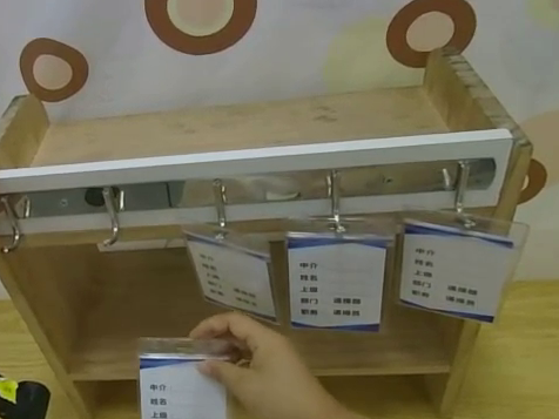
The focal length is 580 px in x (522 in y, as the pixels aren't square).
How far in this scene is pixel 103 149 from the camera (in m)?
0.520

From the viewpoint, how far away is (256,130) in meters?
0.531

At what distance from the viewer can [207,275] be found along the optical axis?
46.7 cm

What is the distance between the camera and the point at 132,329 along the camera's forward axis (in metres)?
0.632

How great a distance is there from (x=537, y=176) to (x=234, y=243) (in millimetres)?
391

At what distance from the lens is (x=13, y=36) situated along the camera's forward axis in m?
0.522

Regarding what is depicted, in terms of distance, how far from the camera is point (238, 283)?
45.5 centimetres

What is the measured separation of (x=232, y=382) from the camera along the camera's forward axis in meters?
0.412

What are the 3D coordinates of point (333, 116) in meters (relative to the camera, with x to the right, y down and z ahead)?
(0.046, -0.093, 0.548)

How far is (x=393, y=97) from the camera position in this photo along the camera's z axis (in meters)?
0.564

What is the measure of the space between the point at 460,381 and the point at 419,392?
9.4 centimetres

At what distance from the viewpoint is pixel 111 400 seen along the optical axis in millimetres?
649

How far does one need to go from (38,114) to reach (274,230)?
11.10 inches

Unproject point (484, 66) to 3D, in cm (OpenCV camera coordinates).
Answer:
(18.4, -14.6, 58.6)

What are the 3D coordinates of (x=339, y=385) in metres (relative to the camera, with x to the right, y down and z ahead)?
(0.064, 0.217, 0.670)
